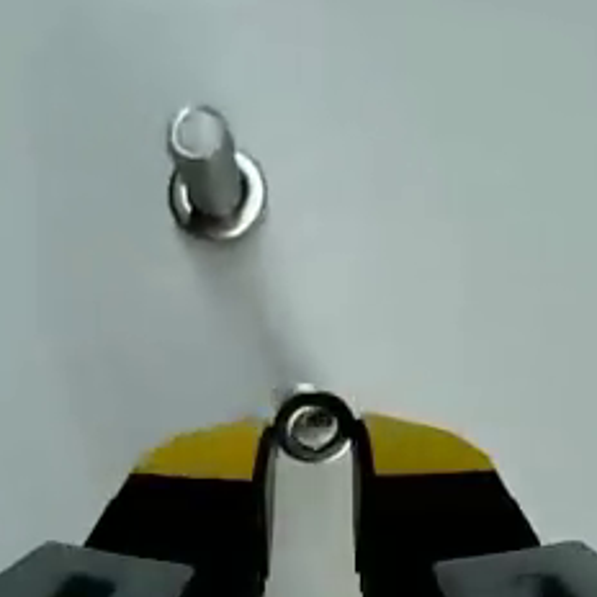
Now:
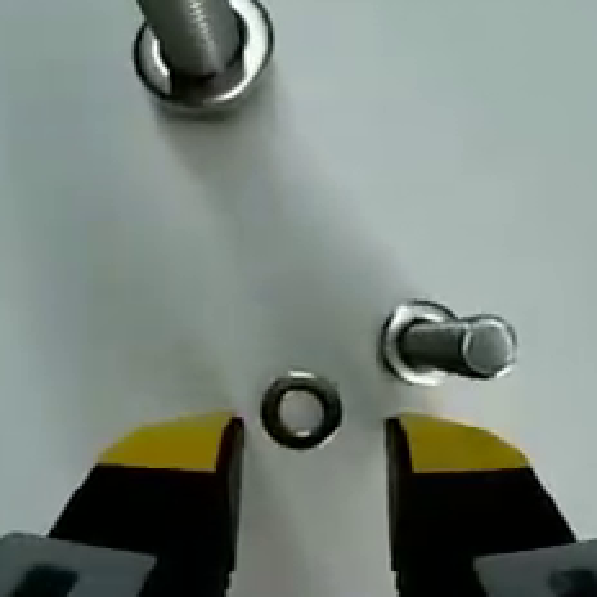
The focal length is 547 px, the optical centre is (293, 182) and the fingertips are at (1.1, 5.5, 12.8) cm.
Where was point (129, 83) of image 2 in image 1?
[161, 209]
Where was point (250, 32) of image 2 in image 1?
[251, 188]
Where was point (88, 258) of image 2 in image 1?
[118, 331]
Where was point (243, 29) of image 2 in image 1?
[246, 187]
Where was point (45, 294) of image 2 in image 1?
[83, 352]
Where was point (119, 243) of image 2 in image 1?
[142, 323]
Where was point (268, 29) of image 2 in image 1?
[264, 188]
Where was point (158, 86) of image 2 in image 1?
[181, 216]
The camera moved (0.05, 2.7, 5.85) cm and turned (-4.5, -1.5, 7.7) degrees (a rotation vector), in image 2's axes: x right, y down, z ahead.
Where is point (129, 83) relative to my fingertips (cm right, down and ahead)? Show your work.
Match in image 1: (161, 209)
Lens distortion: small
With the camera's turn undone = (161, 209) rotated by (4.5, 1.5, -7.7) degrees = (178, 182)
Parallax in y = 182 - 83 = 99 px
Pixels from centre = 182 - 182 = 0 px
Depth = (focal length * move down - pixels from centre * move ahead) / parallax = (547 * 2.7 - 0 * 5.85) / 99 = (1476.9 - 0) / 99 = 1476.9 / 99 = 14.9 cm
Right of the camera ~ -4.7 cm
Down from the camera ~ -2.8 cm
Offset = (right, down, depth) - fingertips = (-4.7, -2.8, 14.9) - (1.1, 5.5, 12.8) = (-5.8, -8.3, 2.1) cm
Is that point where the fingertips would close? no
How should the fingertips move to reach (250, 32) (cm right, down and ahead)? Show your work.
Match in image 1: (251, 188)
Lens distortion: small
With the camera's turn undone = (251, 188) rotated by (4.5, 1.5, -7.7) degrees = (264, 150)
Parallax in y = 150 - 32 = 118 px
Pixels from centre = 150 - 182 = -32 px
Depth = (focal length * move down - pixels from centre * move ahead) / parallax = (547 * 2.7 - (-32) * 5.85) / 118 = (1476.9 - (-187.2)) / 118 = 1664.1 / 118 = 14.1 cm
Right of the camera = (x - centre x) * depth / focal length = (250 - 293) * 14.1 / 547 = -1.1 cm
Down from the camera = (y - centre y) * depth / focal length = (32 - 182) * 14.1 / 547 = -3.9 cm
Offset = (right, down, depth) - fingertips = (-1.1, -3.9, 14.1) - (1.1, 5.5, 12.8) = (-2.2, -9.4, 1.3) cm
Is that point where the fingertips would close? no
